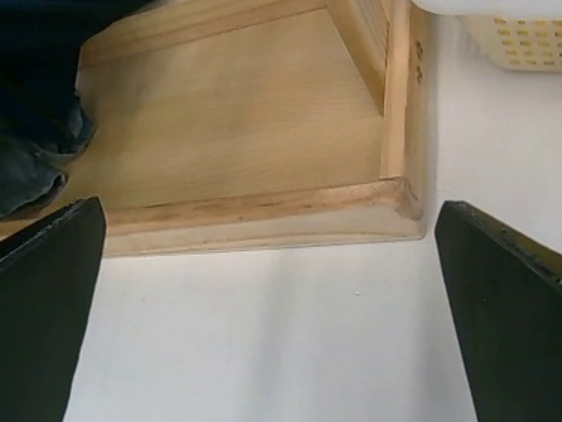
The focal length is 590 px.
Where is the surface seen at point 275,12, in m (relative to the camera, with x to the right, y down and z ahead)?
(-0.007, -0.181, 0.517)

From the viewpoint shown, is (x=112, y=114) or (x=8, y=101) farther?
(x=112, y=114)

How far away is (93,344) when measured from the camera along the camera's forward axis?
0.457 meters

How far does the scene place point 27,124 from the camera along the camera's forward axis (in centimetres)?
48.5

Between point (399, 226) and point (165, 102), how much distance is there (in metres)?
0.295

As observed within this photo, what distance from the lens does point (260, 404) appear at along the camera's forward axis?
375 mm

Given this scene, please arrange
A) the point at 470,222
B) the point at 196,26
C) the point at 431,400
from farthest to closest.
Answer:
the point at 196,26 > the point at 431,400 > the point at 470,222

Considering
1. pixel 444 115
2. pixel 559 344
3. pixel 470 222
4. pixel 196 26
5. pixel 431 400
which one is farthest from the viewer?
pixel 196 26

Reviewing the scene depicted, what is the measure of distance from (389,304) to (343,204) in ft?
0.241

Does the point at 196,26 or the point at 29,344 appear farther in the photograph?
the point at 196,26

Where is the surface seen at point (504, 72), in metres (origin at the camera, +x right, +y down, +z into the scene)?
(0.155, -0.098, 0.406)

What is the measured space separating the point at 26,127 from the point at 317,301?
291 millimetres

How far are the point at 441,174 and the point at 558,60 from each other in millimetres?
100

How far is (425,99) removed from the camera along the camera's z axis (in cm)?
41.0

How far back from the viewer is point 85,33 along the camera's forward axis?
0.507m

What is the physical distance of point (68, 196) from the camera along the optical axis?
1.798 ft

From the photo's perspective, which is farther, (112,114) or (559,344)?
(112,114)

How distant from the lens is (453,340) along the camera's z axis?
13.56 inches

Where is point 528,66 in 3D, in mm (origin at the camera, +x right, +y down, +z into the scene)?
(161, -96, 379)

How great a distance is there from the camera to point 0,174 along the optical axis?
1.592ft

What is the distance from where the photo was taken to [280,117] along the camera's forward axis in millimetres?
490

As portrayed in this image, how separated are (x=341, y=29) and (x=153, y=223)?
0.603 ft

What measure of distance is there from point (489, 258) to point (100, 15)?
478 millimetres
